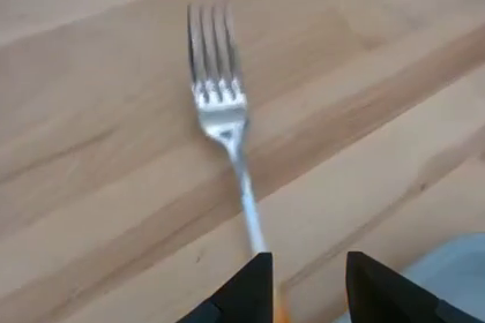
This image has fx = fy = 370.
[request] Should the TCP slide left or right to align with the fork at x=224, y=120?
[a] left
[b] right
[reply] [a] left
[request] After going 0.083 m forward, am I still short of the fork at x=224, y=120?
[a] Yes
[b] No
[reply] [a] Yes
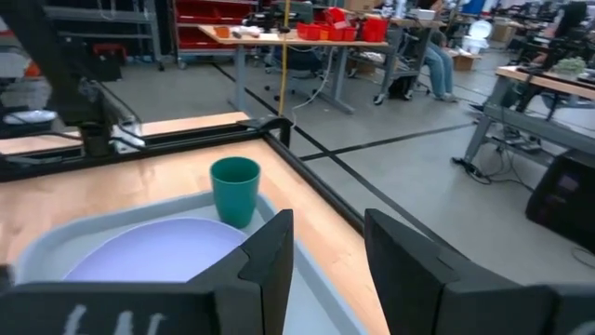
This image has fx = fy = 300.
[request] Should the TCP slide left or right to align with the cup at x=234, y=190?
[a] right
[b] left
[reply] [b] left
[request] After going 0.6 m forward, am I still short of the cup at x=234, y=190?
[a] Yes
[b] No
[reply] [b] No
